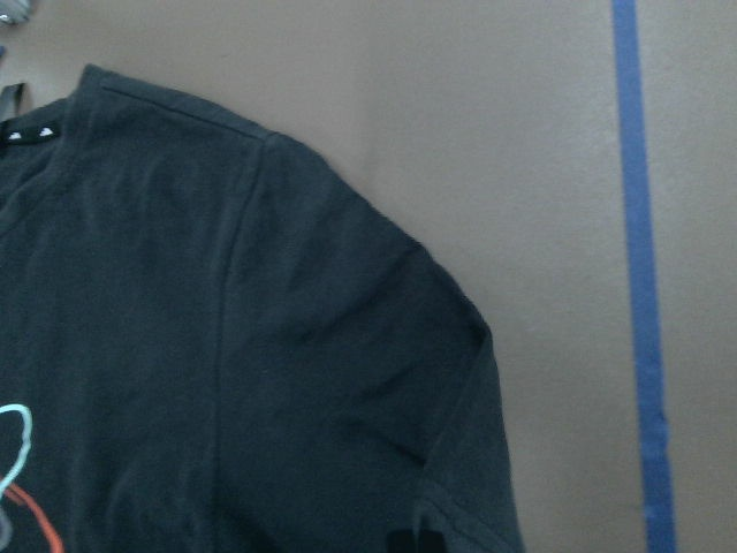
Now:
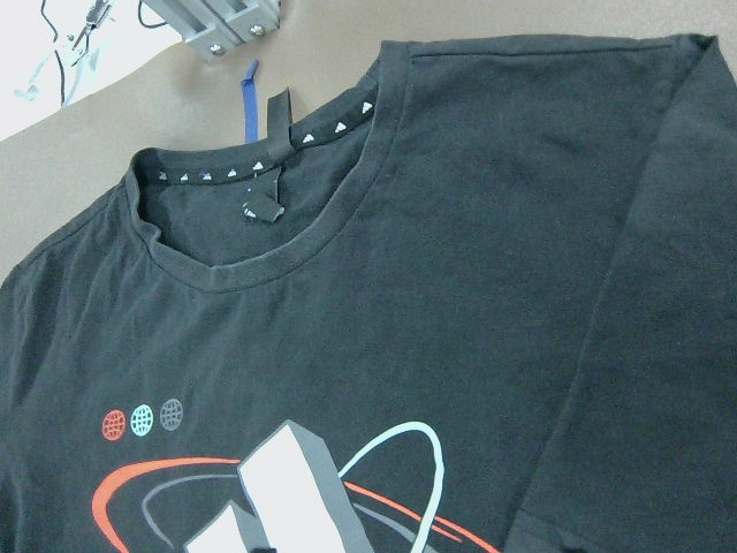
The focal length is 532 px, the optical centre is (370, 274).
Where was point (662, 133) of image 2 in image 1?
[238, 211]
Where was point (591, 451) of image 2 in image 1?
[107, 452]
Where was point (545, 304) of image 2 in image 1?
[128, 330]
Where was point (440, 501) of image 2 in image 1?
[18, 472]
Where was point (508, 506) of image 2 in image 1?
[58, 482]
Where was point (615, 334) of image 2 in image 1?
[151, 367]
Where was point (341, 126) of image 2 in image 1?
[47, 131]
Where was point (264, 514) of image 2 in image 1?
out of view
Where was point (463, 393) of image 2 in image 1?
[57, 388]
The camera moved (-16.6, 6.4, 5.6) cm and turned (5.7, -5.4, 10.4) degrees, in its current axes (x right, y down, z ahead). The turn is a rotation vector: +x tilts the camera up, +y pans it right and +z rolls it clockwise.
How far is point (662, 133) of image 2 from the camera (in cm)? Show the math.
Same point in image 1: (238, 211)
Lens distortion: small
Corrected for the turn = (238, 211) rotated by (-5.7, 5.4, -10.4) degrees = (286, 284)
Parallax in x = 286 - 662 = -376 px
Pixels from centre = 286 - 370 = -84 px
Depth = (focal length * move right - pixels from centre * move ahead) / parallax = (532 * (-16.6) - (-84) * 5.6) / (-376) = (-8831.2 - (-470.4)) / (-376) = -8360.8 / (-376) = 22.2 cm
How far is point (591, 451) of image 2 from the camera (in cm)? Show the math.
Same point in image 1: (107, 452)
Lens distortion: small
Corrected for the turn = (107, 452) rotated by (-5.7, 5.4, -10.4) degrees = (198, 546)
Parallax in x = 198 - 591 = -393 px
Pixels from centre = 198 - 370 = -172 px
Depth = (focal length * move right - pixels from centre * move ahead) / parallax = (532 * (-16.6) - (-172) * 5.6) / (-393) = (-8831.2 - (-963.2)) / (-393) = -7868 / (-393) = 20.0 cm
